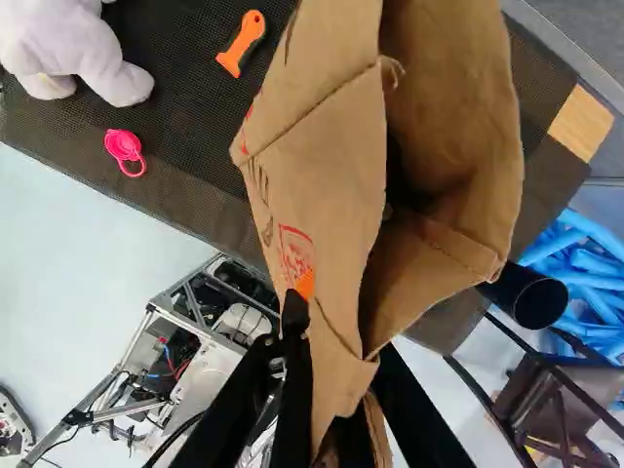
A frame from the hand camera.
- What's the spatial distance between point x=83, y=209 and point x=381, y=370? Measure in centimeters.
- 155.5 centimeters
- Give the depth of point x=206, y=19 relative to the camera. Measure in centimeters.
- 38.3 centimeters
- Which has more distance from the camera: point x=74, y=269 or point x=136, y=42?
- Point x=74, y=269
- Distance of point x=206, y=19 relative to point x=136, y=42? Measure in centimeters.
- 13.0 centimeters
